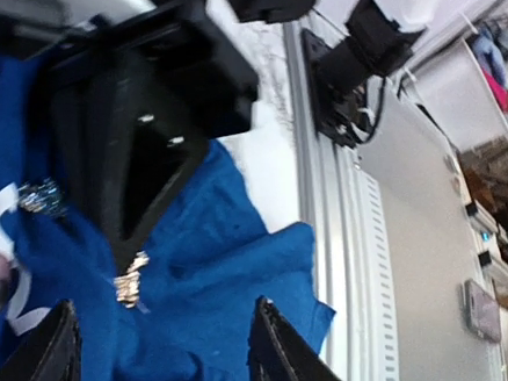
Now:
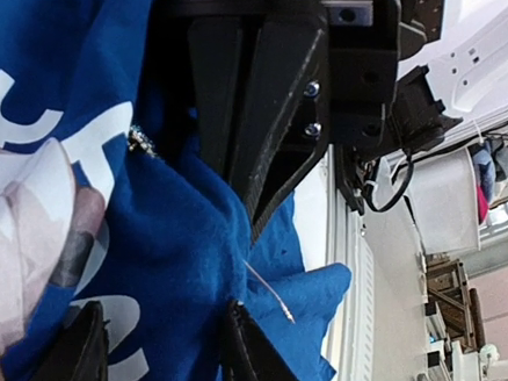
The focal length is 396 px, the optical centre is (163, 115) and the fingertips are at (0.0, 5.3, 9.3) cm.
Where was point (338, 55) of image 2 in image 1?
[181, 73]
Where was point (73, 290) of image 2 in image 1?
[5, 311]
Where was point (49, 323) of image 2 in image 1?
out of view
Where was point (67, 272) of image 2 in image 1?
out of view
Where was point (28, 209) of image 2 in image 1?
out of view
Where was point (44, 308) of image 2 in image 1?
out of view
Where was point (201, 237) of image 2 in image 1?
[70, 265]
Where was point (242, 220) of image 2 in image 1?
[99, 247]
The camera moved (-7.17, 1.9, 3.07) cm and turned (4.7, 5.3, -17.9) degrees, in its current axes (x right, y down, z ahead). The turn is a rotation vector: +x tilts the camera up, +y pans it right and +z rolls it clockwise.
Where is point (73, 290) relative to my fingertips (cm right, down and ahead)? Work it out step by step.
Match in image 1: (5, 311)
Lens distortion: too large to triangulate
Depth by eye ≈ 8.2 cm
Right of the camera ≈ -2.0 cm
Down from the camera ≈ 4.0 cm
From the fingertips = (right, down, depth) − fingertips = (-2.0, 4.0, 8.2) − (0.0, 5.3, 9.3) = (-2.0, -1.3, -1.1) cm
Between the fingers? maybe
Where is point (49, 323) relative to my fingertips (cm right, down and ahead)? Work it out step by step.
Match in image 1: out of view, so can't triangulate
Depth by eye ≈ 7.6 cm
Right of the camera ≈ -2.5 cm
Down from the camera ≈ 4.5 cm
From the fingertips = (right, down, depth) − fingertips = (-2.5, 4.5, 7.6) − (0.0, 5.3, 9.3) = (-2.5, -0.8, -1.7) cm
Between the fingers? maybe
